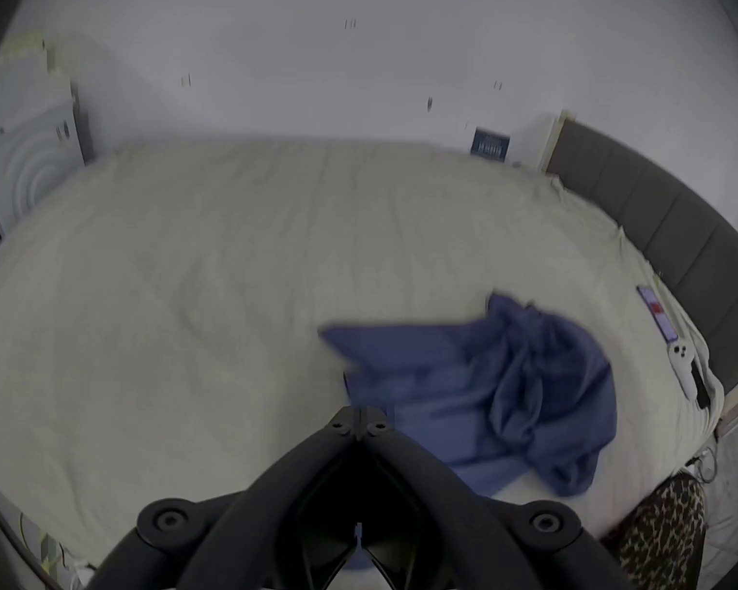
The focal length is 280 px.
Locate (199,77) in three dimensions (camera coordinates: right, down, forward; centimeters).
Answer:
(-64.8, -84.3, 69.7)

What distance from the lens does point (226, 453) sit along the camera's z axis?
18.7cm

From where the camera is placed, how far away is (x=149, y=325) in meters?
0.252

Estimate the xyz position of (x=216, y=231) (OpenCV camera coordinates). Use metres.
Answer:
(-0.242, -0.100, 0.385)

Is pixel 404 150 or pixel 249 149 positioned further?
pixel 404 150

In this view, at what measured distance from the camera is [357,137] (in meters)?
0.968

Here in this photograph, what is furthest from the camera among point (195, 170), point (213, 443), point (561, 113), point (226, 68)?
point (561, 113)

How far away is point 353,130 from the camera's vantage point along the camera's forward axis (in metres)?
0.946

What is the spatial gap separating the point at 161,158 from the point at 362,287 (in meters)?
0.816

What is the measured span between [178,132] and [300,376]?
3.973 ft

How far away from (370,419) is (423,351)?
190 millimetres

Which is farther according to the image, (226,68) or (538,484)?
(226,68)

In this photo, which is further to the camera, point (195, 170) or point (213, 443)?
point (195, 170)

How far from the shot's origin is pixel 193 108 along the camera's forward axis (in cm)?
78.1

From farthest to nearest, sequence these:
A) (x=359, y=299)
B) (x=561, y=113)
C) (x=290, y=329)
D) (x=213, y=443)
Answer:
1. (x=561, y=113)
2. (x=359, y=299)
3. (x=290, y=329)
4. (x=213, y=443)

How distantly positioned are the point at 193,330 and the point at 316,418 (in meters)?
0.168

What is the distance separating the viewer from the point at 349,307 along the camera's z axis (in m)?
0.322

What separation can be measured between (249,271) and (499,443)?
0.347 metres

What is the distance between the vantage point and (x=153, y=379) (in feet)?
0.700

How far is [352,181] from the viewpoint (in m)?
0.573

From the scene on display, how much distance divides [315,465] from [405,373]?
7.92 inches

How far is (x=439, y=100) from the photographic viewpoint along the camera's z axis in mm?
873

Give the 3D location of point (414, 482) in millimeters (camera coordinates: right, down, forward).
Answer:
(13, 50, 62)
